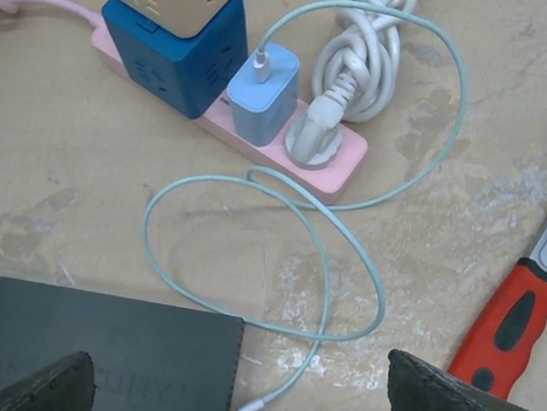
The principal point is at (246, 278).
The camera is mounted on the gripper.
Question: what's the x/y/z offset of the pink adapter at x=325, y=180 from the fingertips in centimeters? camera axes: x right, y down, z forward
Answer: (5.0, -8.5, 16.0)

